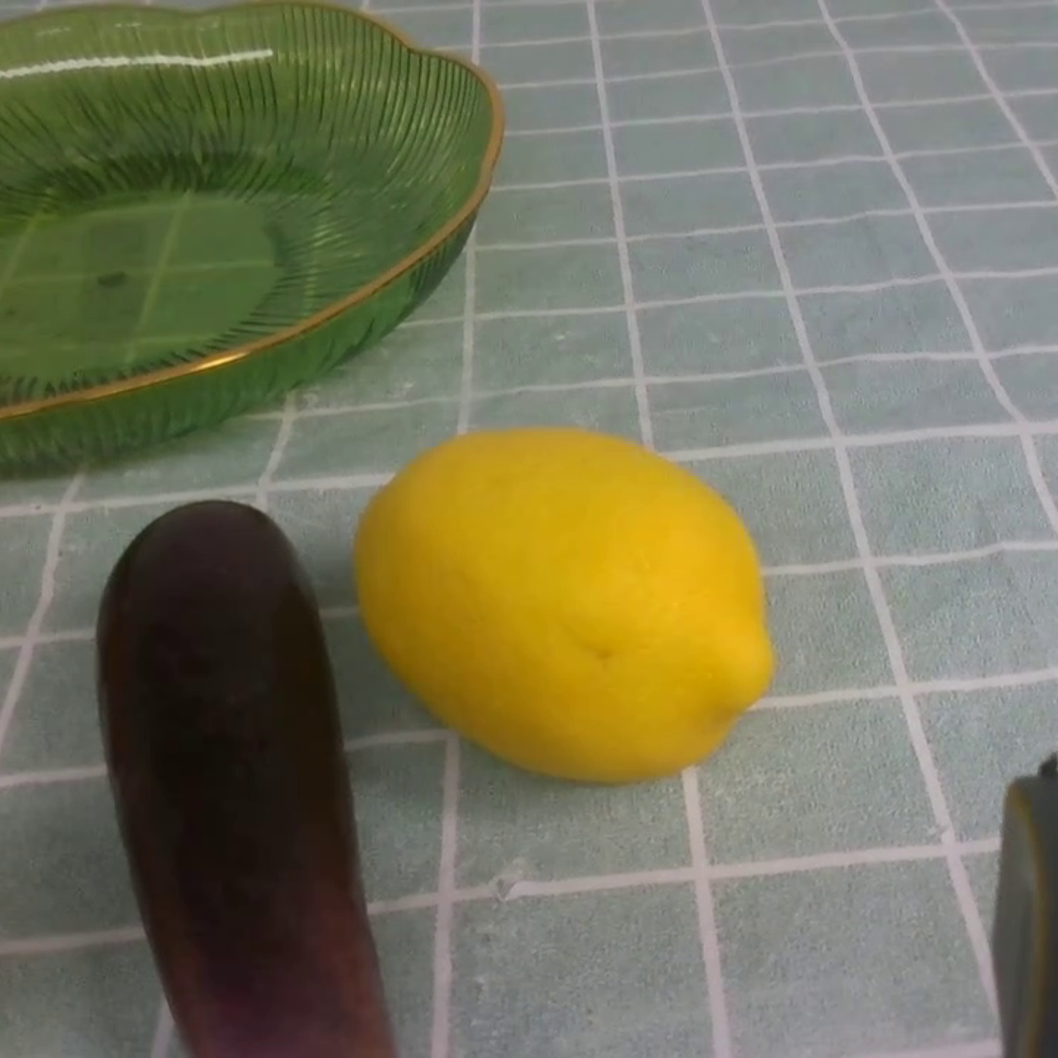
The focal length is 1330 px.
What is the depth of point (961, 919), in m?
0.25
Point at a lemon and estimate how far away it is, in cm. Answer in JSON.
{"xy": [560, 603], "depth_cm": 23.3}
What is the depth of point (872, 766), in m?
0.27
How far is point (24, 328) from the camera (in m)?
0.40
